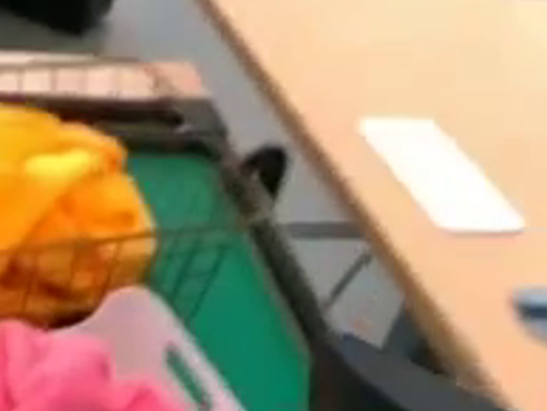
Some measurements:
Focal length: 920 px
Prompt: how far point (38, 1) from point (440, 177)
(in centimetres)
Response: about 242.9 cm

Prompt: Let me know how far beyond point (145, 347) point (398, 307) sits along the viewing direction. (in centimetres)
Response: about 27.7 cm

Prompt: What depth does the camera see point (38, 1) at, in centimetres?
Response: about 310.7 cm

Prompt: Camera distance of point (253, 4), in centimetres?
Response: about 124.7 cm

